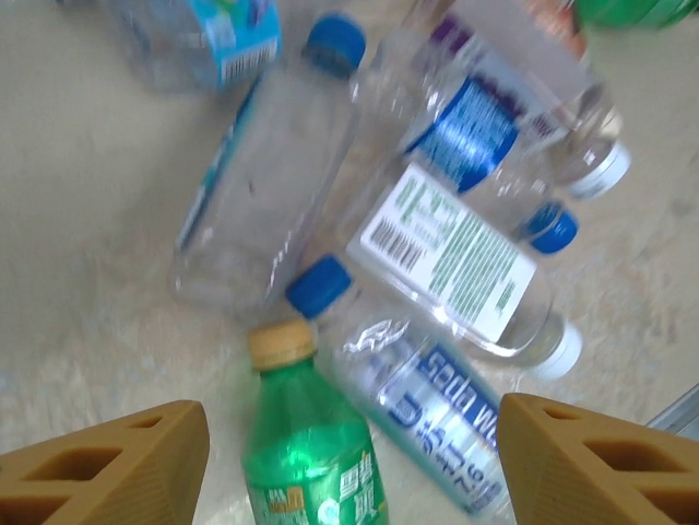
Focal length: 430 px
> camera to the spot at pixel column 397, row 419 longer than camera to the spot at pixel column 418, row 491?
No
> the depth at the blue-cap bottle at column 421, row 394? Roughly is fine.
Looks like 19cm.
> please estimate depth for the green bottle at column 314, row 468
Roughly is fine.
Around 17cm.
